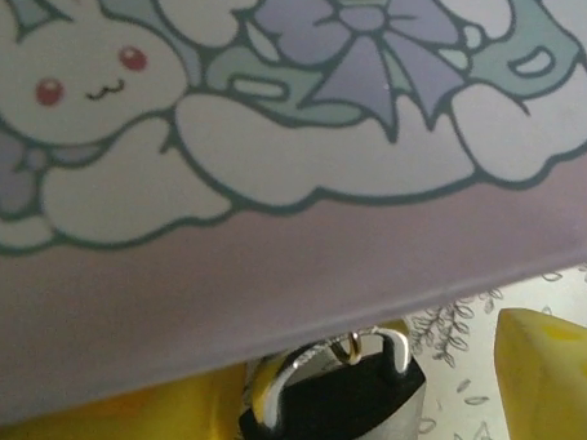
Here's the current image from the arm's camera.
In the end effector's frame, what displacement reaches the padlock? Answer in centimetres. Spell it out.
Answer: Zero centimetres left, one centimetre down, one centimetre back
